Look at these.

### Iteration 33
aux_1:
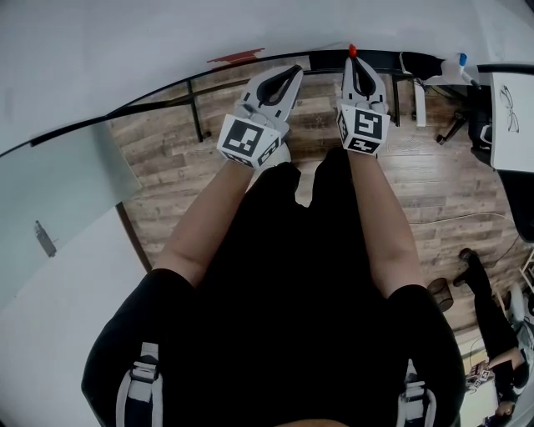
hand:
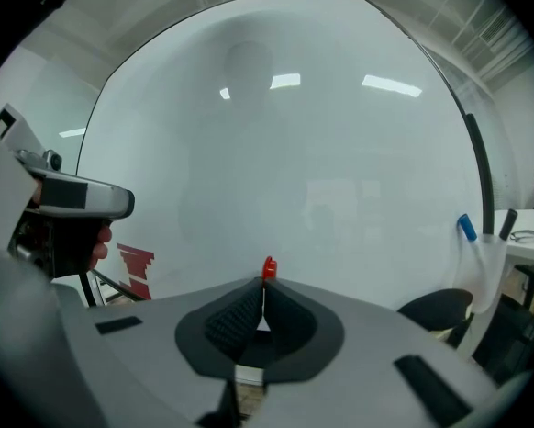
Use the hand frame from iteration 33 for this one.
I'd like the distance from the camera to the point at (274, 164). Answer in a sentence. The point at (274, 164) has a depth from the camera of 17.4 cm.

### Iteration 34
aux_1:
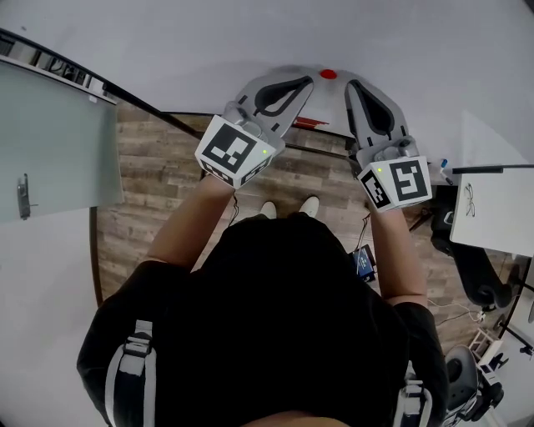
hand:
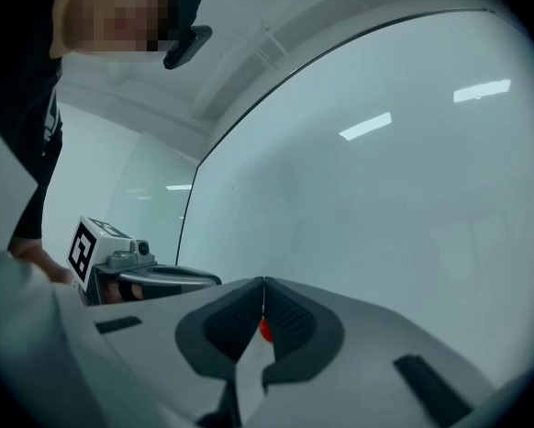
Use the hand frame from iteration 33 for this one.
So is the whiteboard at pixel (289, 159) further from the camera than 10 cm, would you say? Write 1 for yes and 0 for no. 1
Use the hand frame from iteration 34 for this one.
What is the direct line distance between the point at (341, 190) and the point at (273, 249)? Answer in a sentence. As the crow flies, the point at (341, 190) to the point at (273, 249) is 10.7 cm.
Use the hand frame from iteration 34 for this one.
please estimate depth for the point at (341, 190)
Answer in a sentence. The distance from the camera to the point at (341, 190) comes out to 13.2 cm.
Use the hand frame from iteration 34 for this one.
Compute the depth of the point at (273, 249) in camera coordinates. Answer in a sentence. The point at (273, 249) lies at roughly 17.6 cm from the camera.
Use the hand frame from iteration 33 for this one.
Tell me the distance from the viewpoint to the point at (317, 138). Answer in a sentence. The point at (317, 138) is at a depth of 16.4 cm.
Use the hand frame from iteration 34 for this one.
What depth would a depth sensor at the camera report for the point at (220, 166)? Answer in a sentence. Seen from the camera, the point at (220, 166) lies at a depth of 39.5 cm.
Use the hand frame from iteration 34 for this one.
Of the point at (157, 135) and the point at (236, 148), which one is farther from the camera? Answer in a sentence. Of the point at (236, 148) and the point at (157, 135), the one with the larger depth is the point at (157, 135).
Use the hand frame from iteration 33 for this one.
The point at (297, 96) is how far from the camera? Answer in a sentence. In camera coordinates, the point at (297, 96) has a depth of 16.4 cm.
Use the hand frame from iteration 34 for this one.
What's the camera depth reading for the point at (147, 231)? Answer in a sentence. Along the camera's viewing axis, the point at (147, 231) is 111.2 cm out.
